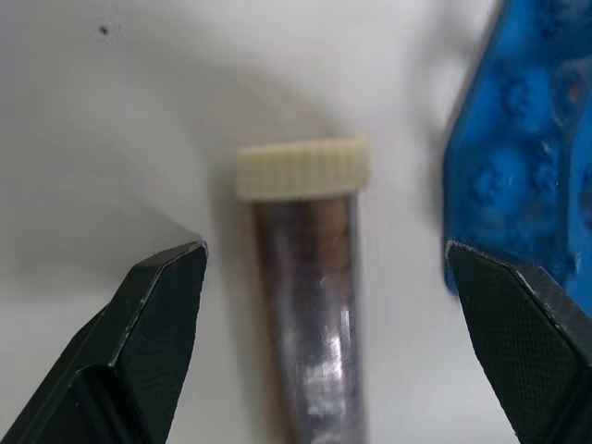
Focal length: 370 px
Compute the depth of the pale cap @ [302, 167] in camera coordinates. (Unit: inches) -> It's 3.6 in away.
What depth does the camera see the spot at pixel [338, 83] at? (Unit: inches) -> Around 4.2 in.
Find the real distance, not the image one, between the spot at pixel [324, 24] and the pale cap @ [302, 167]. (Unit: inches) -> Estimated: 1.8 in.
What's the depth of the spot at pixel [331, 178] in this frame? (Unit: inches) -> 3.7 in.
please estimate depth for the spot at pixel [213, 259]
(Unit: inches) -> Maybe 4.0 in.
